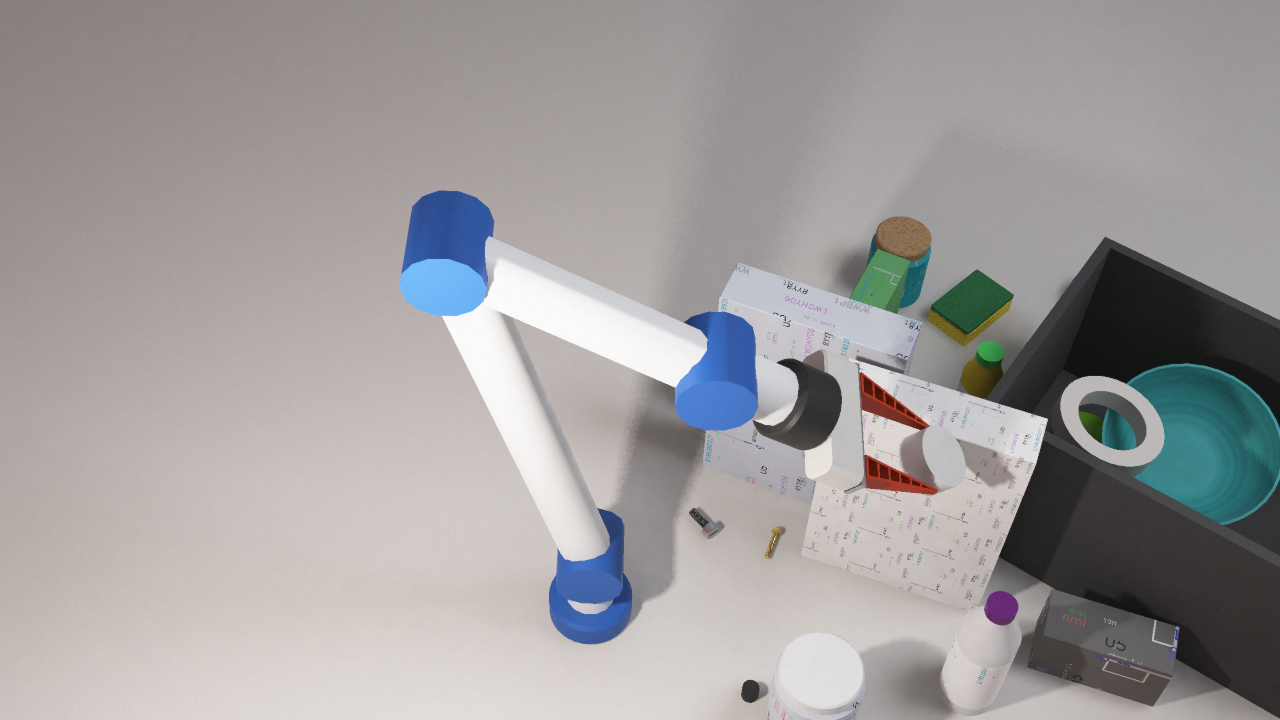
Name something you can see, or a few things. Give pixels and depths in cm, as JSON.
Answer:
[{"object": "bottle", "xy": [980, 655], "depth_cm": 144.1}]

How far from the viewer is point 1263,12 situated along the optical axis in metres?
2.288

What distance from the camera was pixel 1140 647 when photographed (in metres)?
1.509

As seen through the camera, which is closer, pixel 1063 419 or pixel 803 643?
pixel 803 643

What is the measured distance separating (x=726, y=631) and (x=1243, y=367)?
64.7 cm

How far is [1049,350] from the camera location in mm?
1646

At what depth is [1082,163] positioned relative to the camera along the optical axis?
2.064m

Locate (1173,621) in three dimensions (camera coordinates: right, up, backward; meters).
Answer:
(0.556, -0.272, -1.545)

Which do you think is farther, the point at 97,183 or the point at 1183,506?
the point at 97,183

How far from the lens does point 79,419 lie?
1745 millimetres

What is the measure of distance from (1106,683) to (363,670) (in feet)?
2.540

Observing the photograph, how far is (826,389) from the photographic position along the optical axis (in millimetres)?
1257

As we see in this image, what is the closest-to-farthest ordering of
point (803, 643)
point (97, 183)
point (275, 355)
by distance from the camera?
point (803, 643)
point (275, 355)
point (97, 183)

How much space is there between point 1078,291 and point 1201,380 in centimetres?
17.1

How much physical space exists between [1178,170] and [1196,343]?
475 mm

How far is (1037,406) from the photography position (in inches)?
70.42

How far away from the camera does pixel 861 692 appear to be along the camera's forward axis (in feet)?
4.684

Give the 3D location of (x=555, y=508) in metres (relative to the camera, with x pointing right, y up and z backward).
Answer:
(-0.080, -0.141, -1.404)
